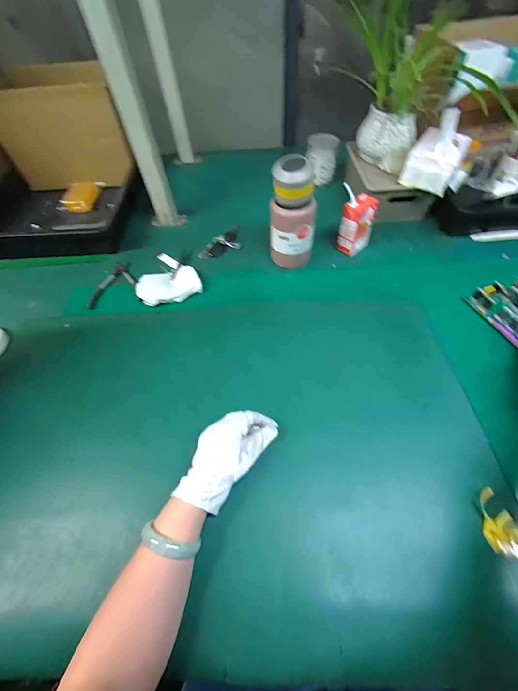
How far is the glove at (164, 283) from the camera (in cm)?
63.5
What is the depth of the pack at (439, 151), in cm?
63.5
